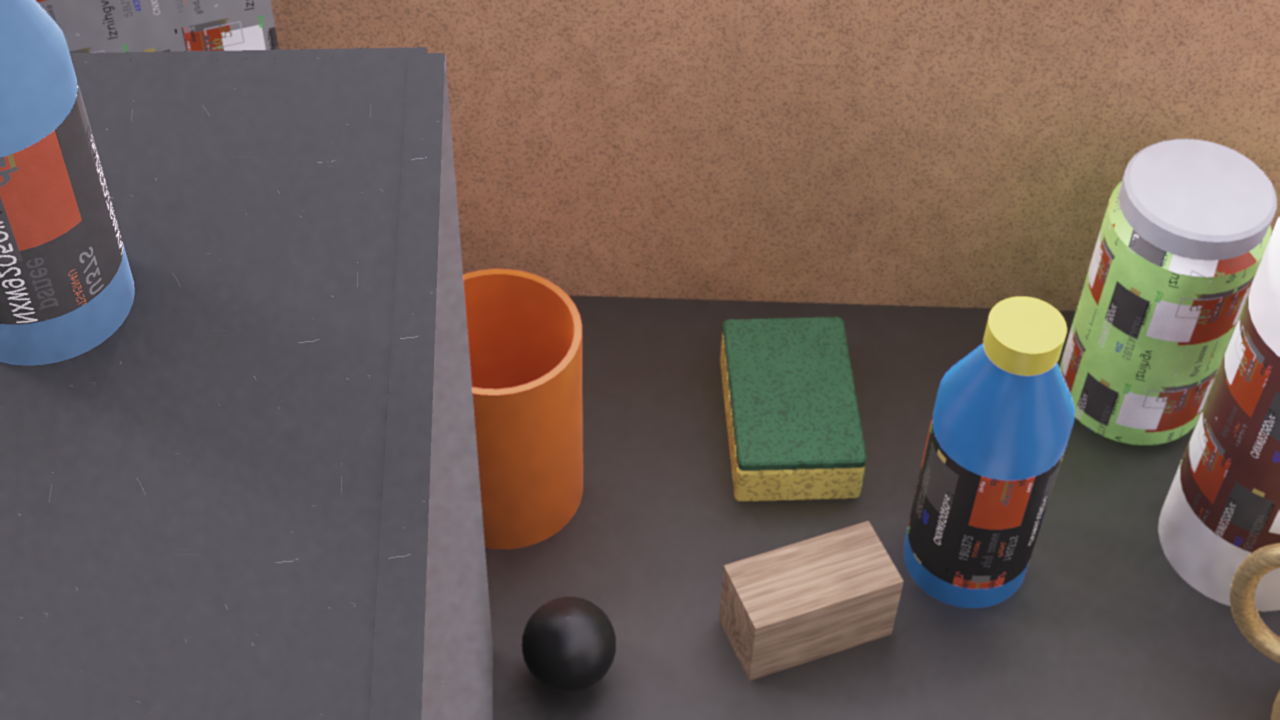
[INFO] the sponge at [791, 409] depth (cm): 81
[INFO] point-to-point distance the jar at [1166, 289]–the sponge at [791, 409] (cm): 18
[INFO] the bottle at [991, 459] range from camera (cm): 70
